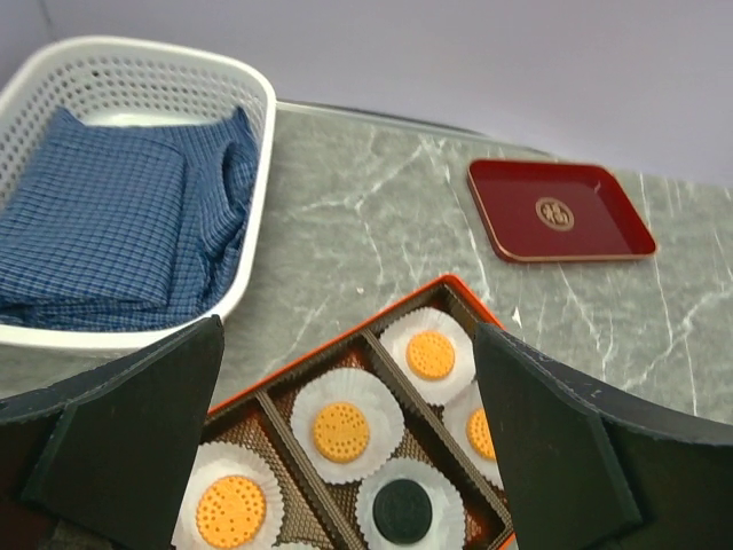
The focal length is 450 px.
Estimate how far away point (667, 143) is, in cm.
66.8
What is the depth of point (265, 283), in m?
0.452
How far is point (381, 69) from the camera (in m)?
0.594
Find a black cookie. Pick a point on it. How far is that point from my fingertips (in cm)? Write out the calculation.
Where the fingertips would meet: at (346, 331), depth ≈ 14.9 cm
Black cookie: at (401, 509), depth ≈ 35.0 cm
Forward = object depth - fingertip depth = 35.0 - 14.9 = 20.1 cm
Right of the fingertips ≈ 3.5 cm
Down from the fingertips ≈ 16.4 cm
Straight-line distance = sqrt(forward^2 + right^2 + down^2) = sqrt(20.1^2 + 3.5^2 + 16.4^2) = 26.2 cm
